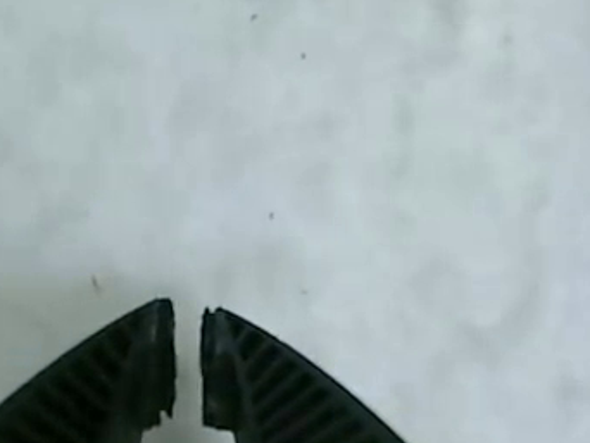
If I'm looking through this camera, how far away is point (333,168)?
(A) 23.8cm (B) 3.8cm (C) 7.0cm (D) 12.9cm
(D) 12.9cm
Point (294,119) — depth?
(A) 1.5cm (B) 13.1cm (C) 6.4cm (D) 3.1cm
(B) 13.1cm
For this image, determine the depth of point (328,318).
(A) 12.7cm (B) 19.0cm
(A) 12.7cm
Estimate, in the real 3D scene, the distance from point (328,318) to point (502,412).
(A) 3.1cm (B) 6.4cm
(A) 3.1cm
